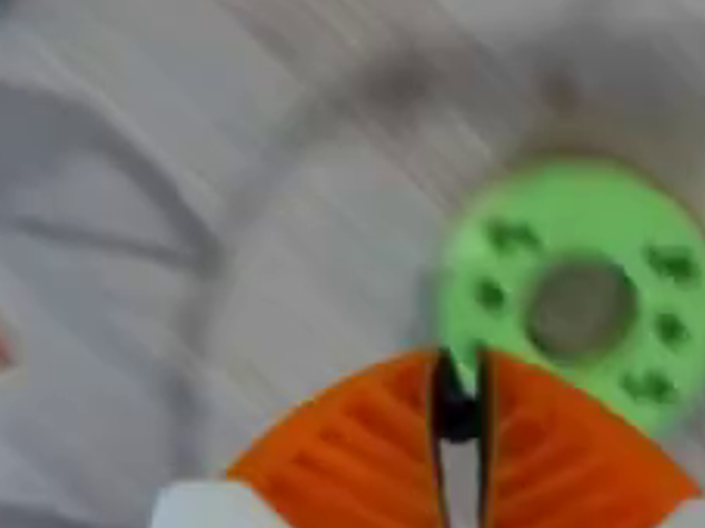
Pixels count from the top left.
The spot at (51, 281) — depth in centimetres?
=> 38.5 cm.
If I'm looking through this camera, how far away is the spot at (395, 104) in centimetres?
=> 36.5 cm.
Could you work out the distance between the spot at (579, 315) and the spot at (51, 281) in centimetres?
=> 17.5 cm.
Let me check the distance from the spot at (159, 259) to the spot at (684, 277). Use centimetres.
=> 17.0 cm.
